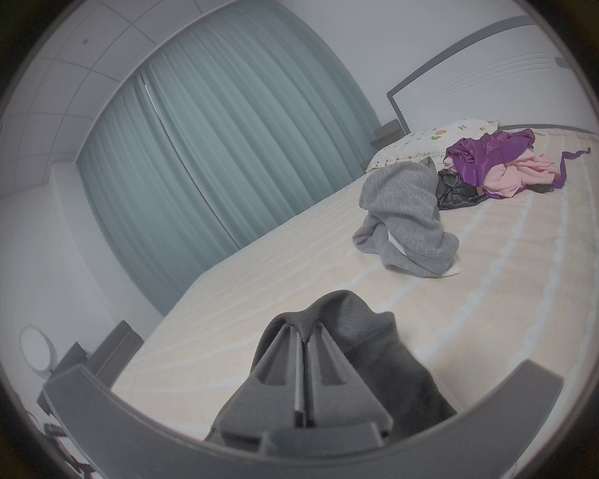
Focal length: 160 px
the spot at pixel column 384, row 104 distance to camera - 968 mm
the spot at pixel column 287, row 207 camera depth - 1373 mm
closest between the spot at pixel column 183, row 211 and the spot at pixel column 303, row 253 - the spot at pixel column 303, row 253
